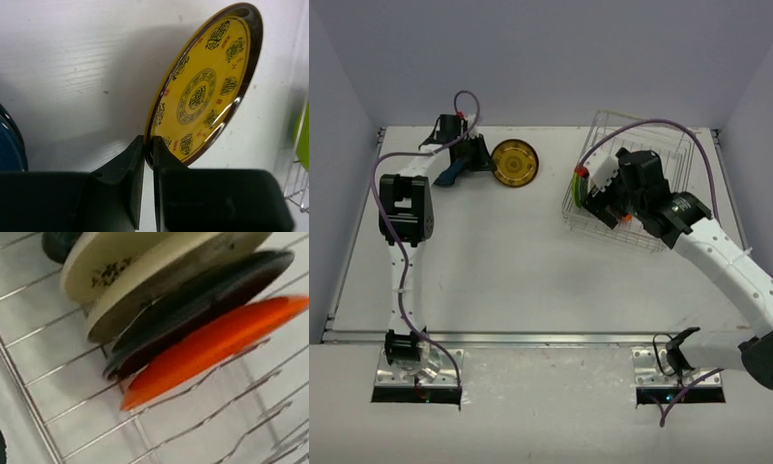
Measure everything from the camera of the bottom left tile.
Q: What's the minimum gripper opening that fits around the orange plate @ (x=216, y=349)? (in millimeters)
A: 22 millimeters
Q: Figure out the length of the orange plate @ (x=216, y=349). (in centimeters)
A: 11.8 centimeters
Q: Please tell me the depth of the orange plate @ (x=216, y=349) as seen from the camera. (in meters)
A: 0.287 meters
